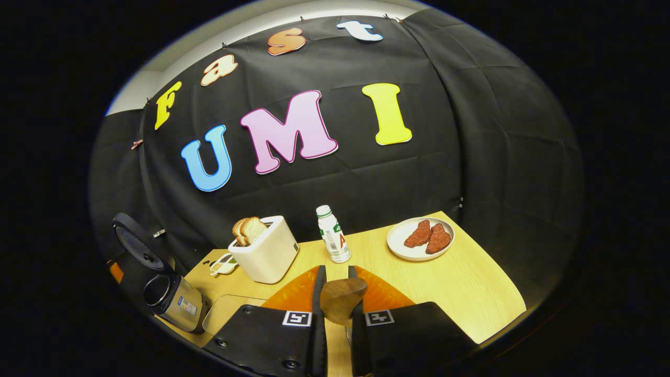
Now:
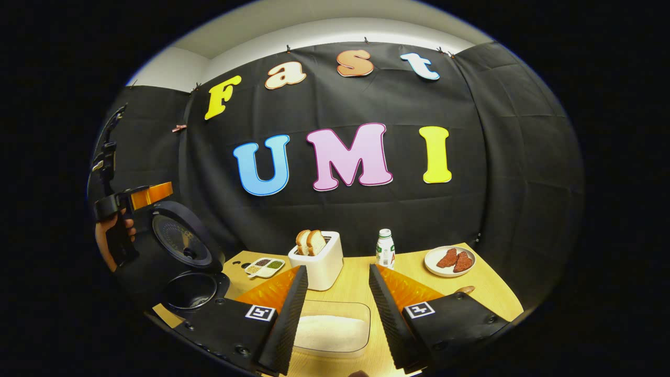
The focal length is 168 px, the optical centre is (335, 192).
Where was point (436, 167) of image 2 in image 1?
[390, 126]
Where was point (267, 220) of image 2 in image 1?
[224, 214]
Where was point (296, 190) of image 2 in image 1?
[242, 178]
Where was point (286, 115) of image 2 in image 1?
[220, 106]
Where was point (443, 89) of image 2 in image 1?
[388, 48]
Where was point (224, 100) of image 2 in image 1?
[168, 107]
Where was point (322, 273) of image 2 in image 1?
[262, 264]
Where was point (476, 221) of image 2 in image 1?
[454, 184]
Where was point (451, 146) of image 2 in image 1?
[406, 102]
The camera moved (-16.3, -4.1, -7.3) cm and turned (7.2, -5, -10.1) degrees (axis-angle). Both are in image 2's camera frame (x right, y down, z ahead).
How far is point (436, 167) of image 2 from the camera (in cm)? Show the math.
In image 1: (390, 126)
Lens distortion: too large to triangulate
Depth ≈ 69.5 cm
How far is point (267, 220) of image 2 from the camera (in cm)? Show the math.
In image 1: (224, 214)
Lens distortion: too large to triangulate
Depth ≈ 80.1 cm
